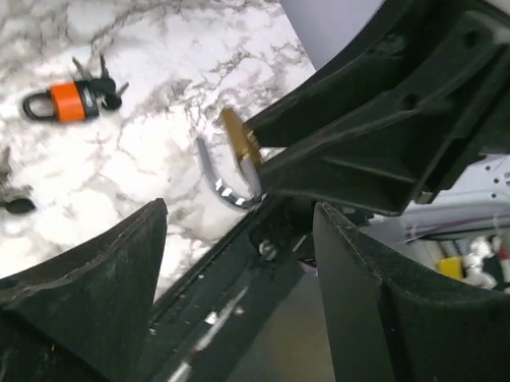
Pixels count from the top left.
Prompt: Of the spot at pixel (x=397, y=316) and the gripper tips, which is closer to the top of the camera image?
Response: the gripper tips

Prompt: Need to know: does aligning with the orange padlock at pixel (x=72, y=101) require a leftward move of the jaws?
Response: yes

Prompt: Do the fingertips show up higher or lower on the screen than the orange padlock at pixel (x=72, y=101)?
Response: lower

